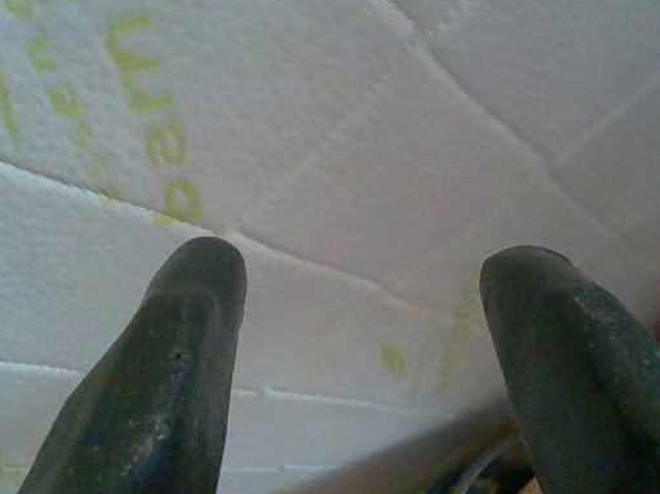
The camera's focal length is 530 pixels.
Question: please estimate depth for the point at (x=518, y=170)
[m] Number only.
Answer: 0.234

Question: Let me check the distance from the point at (x=304, y=477) to the point at (x=509, y=152). [m] Number only.
Answer: 0.384

Question: Camera distance of the point at (x=367, y=237)? [m] Number only.
Answer: 0.237

Question: I need to know which of the point at (x=439, y=321) and the point at (x=304, y=477) is farther from the camera.
Answer: point at (x=304, y=477)

Question: What distance separates the point at (x=1, y=323) from the camera? [m] Number only.
Answer: 0.207

Question: how far away is the point at (x=509, y=152) from the camera in this shot
[m] Number only.
Answer: 0.222

Question: Could you estimate how far the point at (x=142, y=334) is from the camera? [m] Number only.
Answer: 0.067

